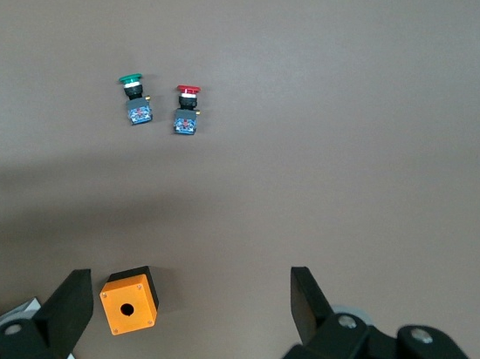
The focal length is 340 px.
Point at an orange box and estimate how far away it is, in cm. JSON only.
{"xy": [127, 295], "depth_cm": 54.5}
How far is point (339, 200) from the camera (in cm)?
59.7
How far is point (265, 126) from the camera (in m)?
0.58
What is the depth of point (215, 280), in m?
0.61
